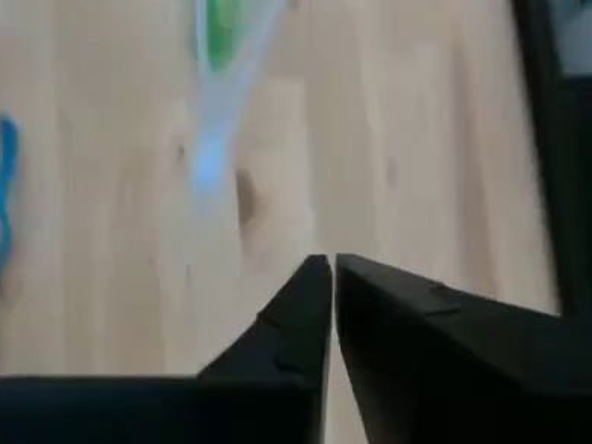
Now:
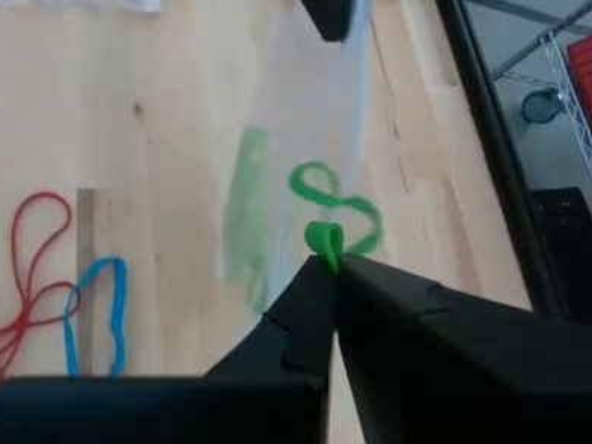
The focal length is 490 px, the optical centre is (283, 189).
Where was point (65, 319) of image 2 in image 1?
out of view
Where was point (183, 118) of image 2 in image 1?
out of view
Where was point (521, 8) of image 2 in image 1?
out of view
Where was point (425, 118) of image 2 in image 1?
out of view
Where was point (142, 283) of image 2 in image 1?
[39, 153]
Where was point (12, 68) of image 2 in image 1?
out of view
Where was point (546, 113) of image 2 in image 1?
out of view
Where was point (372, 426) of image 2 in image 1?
on the gripper
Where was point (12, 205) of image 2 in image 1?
out of view
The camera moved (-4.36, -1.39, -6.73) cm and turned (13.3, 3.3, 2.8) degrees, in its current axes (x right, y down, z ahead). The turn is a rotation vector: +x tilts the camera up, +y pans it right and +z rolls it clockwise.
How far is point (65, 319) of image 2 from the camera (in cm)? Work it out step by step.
Match in image 1: out of view, so can't triangulate
Depth ≈ 25.9 cm
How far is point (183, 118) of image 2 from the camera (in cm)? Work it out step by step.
Match in image 1: out of view, so can't triangulate
Depth ≈ 33.8 cm
